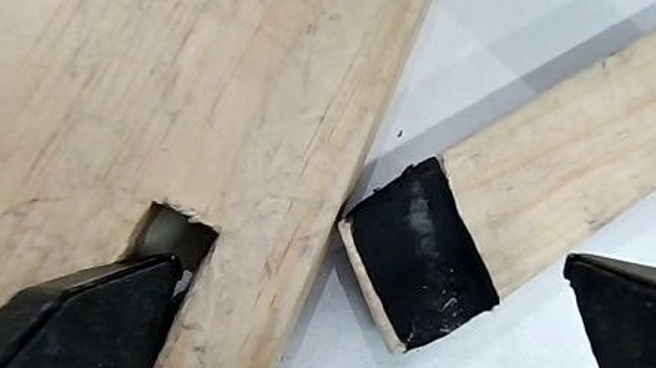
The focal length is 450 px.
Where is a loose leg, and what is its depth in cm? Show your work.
Pixel: (418, 250)
Endpoints: (585, 71), (654, 188)
Size in the image = sqrt((654 - 585)**2 + (188 - 71)**2) = 136 px
Real size ~ 3.3 cm
Depth = focal length * real size / size in the image = 450 * 3.3 / 136 = 10.9 cm
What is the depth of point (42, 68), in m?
0.09
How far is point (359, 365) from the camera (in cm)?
11.2
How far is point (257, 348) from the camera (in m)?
0.09
